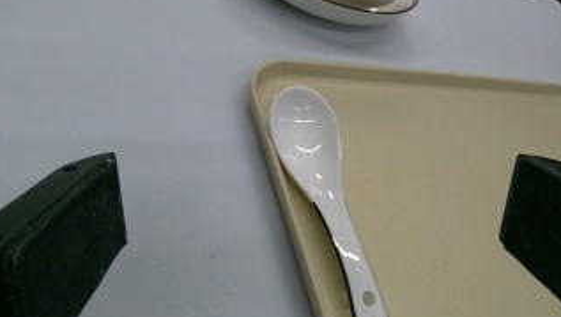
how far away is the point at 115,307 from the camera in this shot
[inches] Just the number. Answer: 5.7
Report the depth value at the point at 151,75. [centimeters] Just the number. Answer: 22.1
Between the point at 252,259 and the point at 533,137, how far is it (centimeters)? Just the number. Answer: 27.2
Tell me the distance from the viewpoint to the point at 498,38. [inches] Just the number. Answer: 16.9
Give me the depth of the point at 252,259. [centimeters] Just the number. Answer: 17.4
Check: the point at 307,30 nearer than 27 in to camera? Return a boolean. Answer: true
